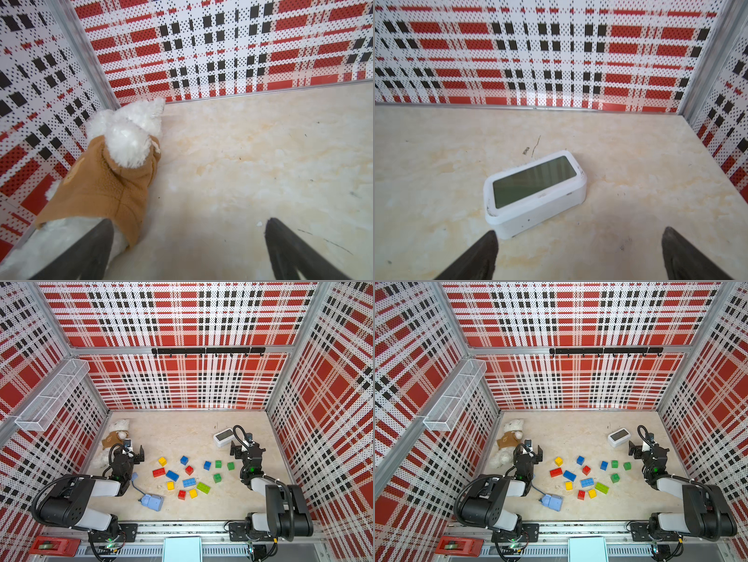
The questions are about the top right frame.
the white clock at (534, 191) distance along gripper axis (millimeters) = 107
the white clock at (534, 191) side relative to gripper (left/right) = left
